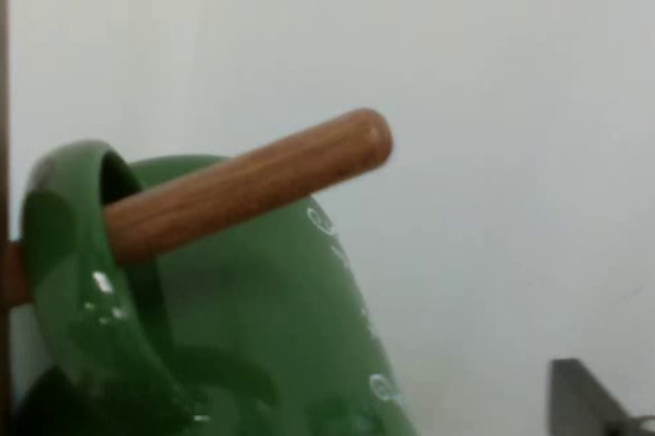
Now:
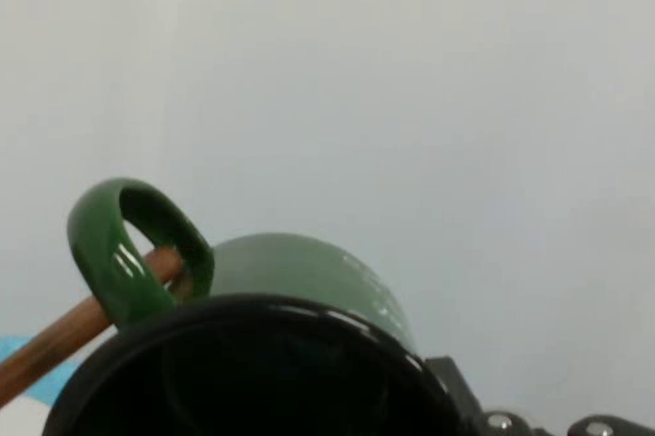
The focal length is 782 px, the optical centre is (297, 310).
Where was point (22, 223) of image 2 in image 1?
[53, 101]
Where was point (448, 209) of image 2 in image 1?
[526, 89]
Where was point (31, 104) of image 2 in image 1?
out of view
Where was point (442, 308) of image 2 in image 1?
[512, 204]
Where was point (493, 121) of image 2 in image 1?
out of view
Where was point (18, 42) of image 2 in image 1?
out of view
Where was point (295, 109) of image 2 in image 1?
out of view
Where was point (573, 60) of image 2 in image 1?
out of view
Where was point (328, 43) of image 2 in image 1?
out of view
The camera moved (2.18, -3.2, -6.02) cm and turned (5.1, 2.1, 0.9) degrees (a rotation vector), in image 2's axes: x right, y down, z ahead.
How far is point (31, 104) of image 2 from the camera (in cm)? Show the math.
In image 1: out of view, so can't triangulate
Estimated depth ≈ 67.3 cm
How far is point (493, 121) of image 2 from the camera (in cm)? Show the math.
In image 1: out of view, so can't triangulate
Estimated depth ≈ 68.8 cm
